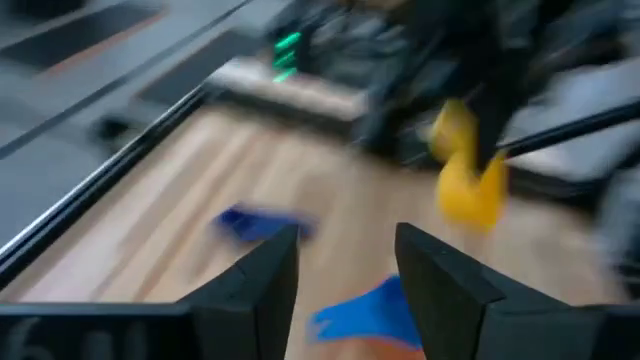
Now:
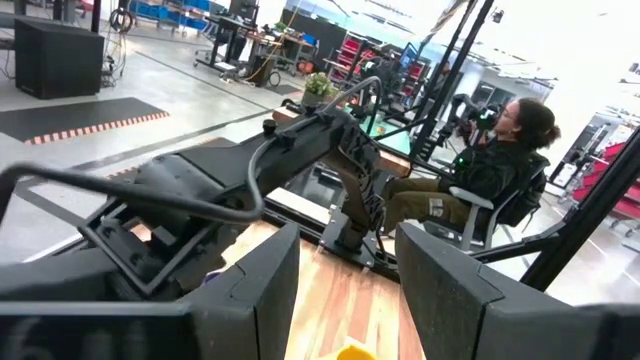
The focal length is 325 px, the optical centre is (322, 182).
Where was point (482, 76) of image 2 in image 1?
out of view
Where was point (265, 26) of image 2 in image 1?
out of view
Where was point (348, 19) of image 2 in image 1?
out of view
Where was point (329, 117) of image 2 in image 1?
moved
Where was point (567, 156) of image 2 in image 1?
out of view
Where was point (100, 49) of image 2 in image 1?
out of view
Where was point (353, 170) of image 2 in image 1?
moved
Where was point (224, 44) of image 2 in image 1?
out of view
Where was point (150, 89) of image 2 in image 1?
out of view
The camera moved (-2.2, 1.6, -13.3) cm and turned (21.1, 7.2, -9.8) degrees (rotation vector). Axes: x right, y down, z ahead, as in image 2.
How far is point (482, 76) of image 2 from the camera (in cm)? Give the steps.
Same point in image 1: out of view, so can't triangulate
Depth ≈ 494.4 cm
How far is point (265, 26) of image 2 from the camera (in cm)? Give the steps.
Same point in image 1: out of view, so can't triangulate
Depth ≈ 519.9 cm
